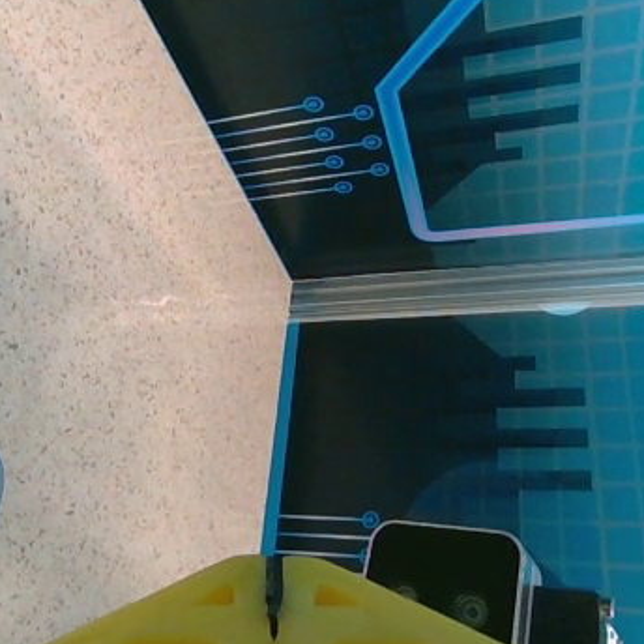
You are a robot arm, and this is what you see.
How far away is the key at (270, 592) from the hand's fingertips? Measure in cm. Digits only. 1.5
